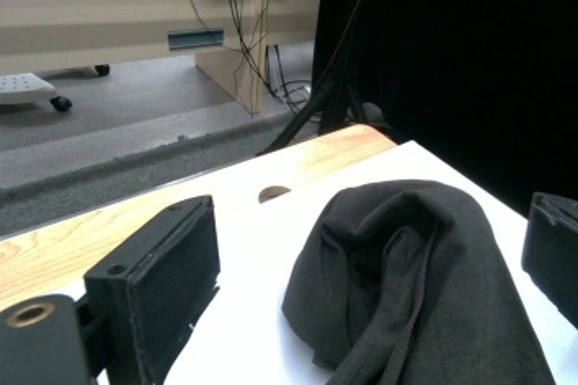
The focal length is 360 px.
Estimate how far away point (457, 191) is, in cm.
24.9
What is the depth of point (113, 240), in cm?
35.5
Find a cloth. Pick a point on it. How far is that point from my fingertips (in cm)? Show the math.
Where the fingertips would meet: pixel (361, 213), depth ~ 11.4 cm
Cloth: pixel (409, 279), depth ~ 23.0 cm
Ahead = object depth - fingertip depth = 23.0 - 11.4 = 11.6 cm
Right of the fingertips ~ 4.0 cm
Down from the fingertips ~ 5.1 cm
Total distance = sqrt(ahead**2 + right**2 + down**2) = sqrt(11.6**2 + 4.0**2 + 5.1**2) = 13.3 cm
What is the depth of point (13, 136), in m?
1.277
